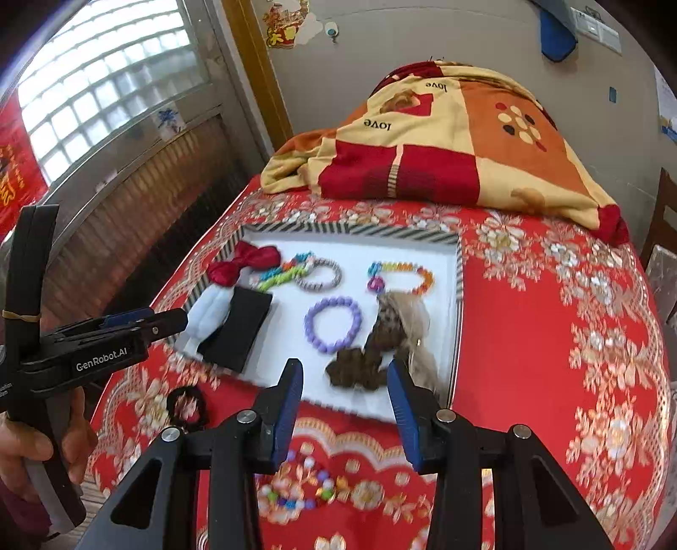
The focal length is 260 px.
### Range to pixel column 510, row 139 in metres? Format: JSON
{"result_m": 0.340}

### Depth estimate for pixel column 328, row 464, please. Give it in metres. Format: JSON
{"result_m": 0.199}

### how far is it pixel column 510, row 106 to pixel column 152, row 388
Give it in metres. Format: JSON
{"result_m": 0.854}

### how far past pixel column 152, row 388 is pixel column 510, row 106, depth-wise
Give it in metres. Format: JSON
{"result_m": 0.090}

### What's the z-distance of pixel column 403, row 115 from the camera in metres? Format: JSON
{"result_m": 0.407}

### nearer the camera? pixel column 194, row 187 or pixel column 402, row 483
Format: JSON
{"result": "pixel column 402, row 483"}

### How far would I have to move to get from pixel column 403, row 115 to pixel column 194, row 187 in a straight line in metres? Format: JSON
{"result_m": 0.508}

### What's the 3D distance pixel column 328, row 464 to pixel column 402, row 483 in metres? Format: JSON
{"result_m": 0.068}

